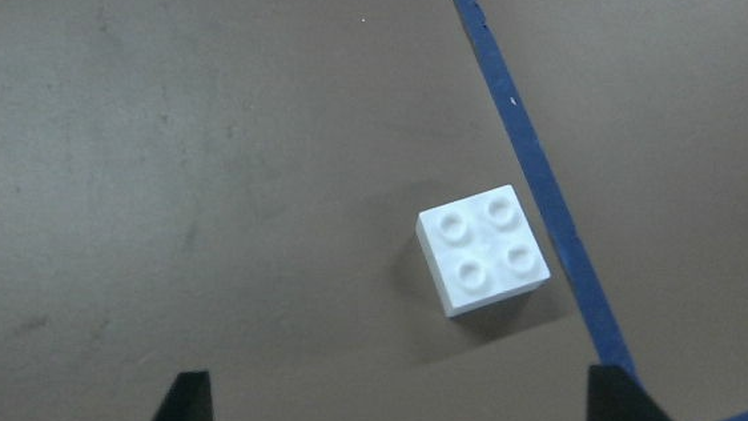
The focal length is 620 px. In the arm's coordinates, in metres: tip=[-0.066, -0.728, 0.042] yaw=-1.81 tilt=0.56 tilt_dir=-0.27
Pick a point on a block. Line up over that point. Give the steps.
Block: pixel (478, 244)
Where the gripper would land: (386, 397)
Error right in the image ≈ 0.029 m
Error up in the image ≈ 0.042 m
Image right, in the arm's axes = (cos(yaw), sin(yaw)) = (cos(-1.81), sin(-1.81)) = (-0.237, -0.972)
Image up, in the arm's axes = (-sin(yaw), cos(yaw)) = (0.972, -0.237)
Move = error right · image right + error up · image up = 0.029 · (-0.237, -0.972) + 0.042 · (0.972, -0.237) = (0.034, -0.038) m
Target = tip + move = (-0.066, -0.728) + (0.034, -0.038) = (-0.032, -0.766) m
Distance to move = √(0.034² + (-0.038)²) = 0.051 m
Already lined up (within 0.02 m)? 0.051 ≥ 0.02, so no
